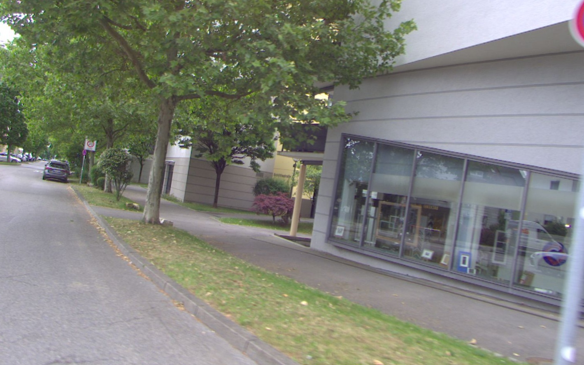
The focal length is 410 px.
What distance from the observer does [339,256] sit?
12622mm

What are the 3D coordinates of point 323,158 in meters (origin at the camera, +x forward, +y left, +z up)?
(13.88, -1.04, 0.77)

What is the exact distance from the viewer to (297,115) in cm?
915

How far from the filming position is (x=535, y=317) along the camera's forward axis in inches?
314

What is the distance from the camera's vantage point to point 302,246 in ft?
46.2

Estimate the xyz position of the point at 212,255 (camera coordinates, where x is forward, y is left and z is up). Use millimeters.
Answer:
(8266, 1656, -1451)

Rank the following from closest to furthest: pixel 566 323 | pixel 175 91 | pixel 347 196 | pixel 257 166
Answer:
pixel 175 91 → pixel 566 323 → pixel 347 196 → pixel 257 166

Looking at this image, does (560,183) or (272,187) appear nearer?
(560,183)

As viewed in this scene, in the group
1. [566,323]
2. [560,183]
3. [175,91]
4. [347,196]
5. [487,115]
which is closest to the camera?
[175,91]

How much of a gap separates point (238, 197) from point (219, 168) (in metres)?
4.88

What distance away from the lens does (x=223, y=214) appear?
2297cm

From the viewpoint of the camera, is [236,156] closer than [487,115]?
No

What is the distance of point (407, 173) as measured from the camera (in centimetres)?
1132

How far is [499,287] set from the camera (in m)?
9.14

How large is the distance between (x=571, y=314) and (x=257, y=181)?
2034cm

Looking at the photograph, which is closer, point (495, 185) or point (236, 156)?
point (495, 185)

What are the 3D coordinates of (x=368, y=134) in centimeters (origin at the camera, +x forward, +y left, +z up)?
(1241, -225, 137)

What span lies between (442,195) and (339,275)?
321cm

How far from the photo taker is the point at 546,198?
29.0ft

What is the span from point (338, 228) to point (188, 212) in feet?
34.8

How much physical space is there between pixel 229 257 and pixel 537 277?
331 inches

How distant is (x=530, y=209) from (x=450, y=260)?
2031 millimetres

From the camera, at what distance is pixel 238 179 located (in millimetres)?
29699
